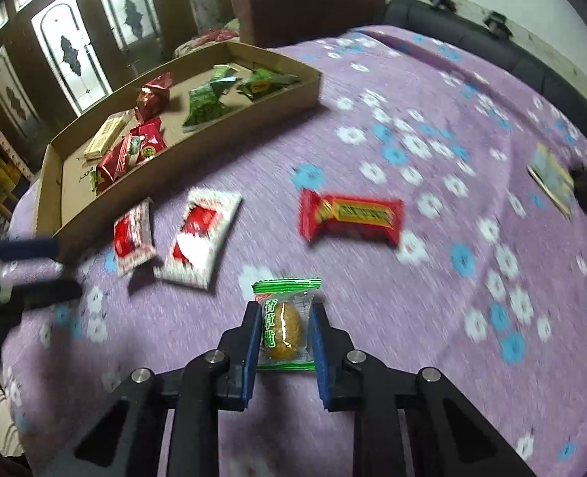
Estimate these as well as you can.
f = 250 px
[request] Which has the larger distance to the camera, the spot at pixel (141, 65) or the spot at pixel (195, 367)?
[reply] The spot at pixel (141, 65).
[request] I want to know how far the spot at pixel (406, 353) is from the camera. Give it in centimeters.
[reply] 11.4cm.
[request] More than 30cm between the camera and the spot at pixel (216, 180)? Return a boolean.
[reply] False
